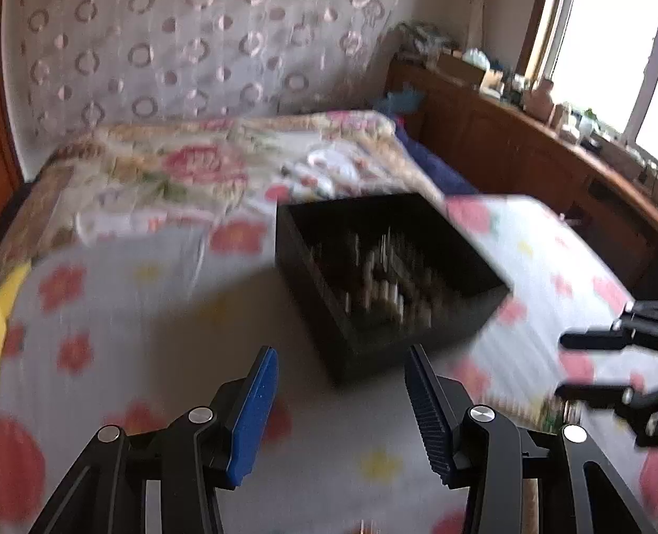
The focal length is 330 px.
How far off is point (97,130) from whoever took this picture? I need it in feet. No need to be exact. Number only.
3
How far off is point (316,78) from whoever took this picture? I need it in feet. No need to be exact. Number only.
6
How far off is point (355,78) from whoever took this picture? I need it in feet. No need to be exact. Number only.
6
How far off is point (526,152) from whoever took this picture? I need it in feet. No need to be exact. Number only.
4
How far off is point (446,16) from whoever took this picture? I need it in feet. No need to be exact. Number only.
5
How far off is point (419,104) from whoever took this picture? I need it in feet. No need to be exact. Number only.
6
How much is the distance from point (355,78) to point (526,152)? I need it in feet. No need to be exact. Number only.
4
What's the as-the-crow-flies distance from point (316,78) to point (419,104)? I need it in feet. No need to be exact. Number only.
2
